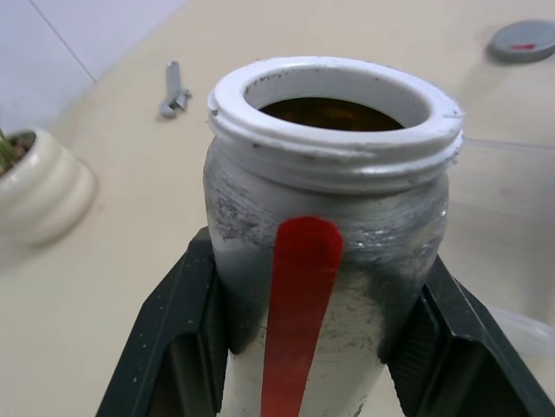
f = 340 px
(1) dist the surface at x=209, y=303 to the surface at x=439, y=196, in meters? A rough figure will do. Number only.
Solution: 0.04
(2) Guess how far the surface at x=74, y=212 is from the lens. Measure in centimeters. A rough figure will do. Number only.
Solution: 34
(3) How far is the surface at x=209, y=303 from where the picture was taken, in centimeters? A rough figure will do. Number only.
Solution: 6
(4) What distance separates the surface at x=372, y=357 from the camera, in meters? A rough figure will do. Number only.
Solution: 0.07
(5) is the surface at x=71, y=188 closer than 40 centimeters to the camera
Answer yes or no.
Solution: yes
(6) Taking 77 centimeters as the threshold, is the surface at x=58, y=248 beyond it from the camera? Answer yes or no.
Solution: no
